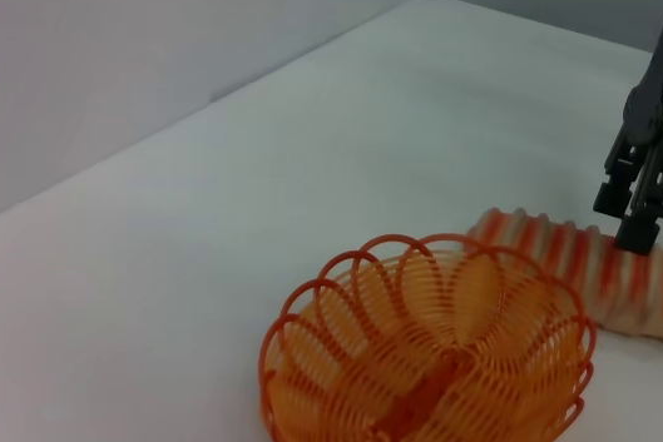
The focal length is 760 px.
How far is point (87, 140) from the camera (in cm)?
49.1
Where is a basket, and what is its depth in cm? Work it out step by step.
Pixel: (424, 372)
Endpoints: (259, 380), (591, 368)
Size in pixels = √((591 - 259)² + (380 - 368)²) = 332 px
Actual size ≈ 14.4 cm
Depth = focal length × actual size / size in pixels = 760 × 14.4 / 332 = 33.0 cm
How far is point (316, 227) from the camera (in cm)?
47.5
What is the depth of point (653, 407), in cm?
38.1
